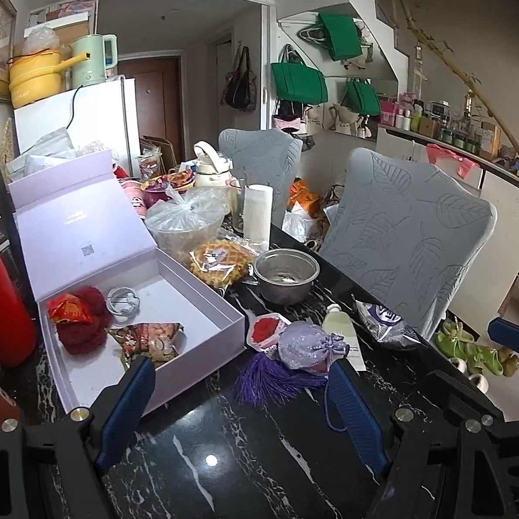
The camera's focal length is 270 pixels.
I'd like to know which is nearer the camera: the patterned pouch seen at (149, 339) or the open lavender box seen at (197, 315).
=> The patterned pouch.
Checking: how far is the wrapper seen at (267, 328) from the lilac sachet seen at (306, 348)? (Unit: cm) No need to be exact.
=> 8 cm.
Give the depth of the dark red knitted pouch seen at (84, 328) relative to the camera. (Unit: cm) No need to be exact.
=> 30 cm.
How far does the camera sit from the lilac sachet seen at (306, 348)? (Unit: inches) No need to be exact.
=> 11 in.
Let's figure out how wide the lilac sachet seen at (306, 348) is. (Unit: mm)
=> 56 mm.
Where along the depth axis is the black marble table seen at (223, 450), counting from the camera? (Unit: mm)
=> 230 mm.
